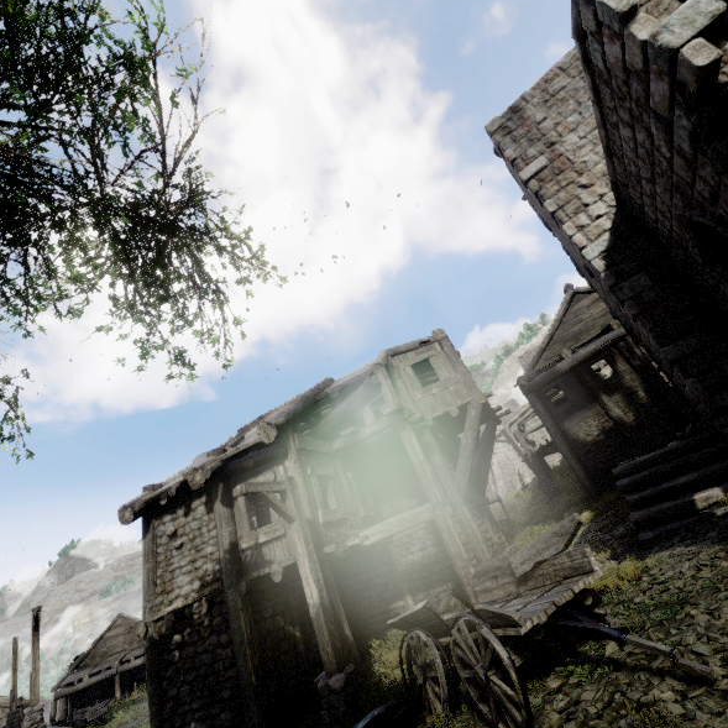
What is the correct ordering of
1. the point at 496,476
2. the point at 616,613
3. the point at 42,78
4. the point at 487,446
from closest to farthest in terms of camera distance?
the point at 42,78
the point at 616,613
the point at 487,446
the point at 496,476

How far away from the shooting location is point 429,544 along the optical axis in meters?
12.5

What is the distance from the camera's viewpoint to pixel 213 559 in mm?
9830

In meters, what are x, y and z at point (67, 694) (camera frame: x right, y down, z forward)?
(-23.36, 25.99, 30.48)

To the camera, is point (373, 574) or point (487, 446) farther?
point (487, 446)

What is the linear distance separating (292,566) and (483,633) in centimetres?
612

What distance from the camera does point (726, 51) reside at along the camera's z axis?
153 inches

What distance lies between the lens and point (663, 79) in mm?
4335

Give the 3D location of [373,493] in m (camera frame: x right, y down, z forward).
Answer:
(0.32, 4.47, 13.60)

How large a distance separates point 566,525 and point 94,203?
6528 mm

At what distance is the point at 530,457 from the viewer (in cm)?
2809

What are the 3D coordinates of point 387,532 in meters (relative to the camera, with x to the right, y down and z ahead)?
(0.63, 4.61, 10.85)

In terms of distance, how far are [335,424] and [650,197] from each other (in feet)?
30.8

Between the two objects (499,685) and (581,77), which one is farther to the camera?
(581,77)

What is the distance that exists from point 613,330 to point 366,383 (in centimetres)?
1211

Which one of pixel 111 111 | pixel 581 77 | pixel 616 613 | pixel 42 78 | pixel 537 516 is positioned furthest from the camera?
pixel 537 516

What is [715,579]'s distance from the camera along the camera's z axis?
539 cm

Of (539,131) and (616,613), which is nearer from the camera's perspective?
(616,613)

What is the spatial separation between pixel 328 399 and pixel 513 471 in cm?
3025

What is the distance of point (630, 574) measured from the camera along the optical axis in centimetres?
672

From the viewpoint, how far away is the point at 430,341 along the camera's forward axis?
1457cm

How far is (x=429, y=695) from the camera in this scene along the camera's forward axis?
18.8ft

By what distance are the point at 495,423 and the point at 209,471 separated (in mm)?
12041
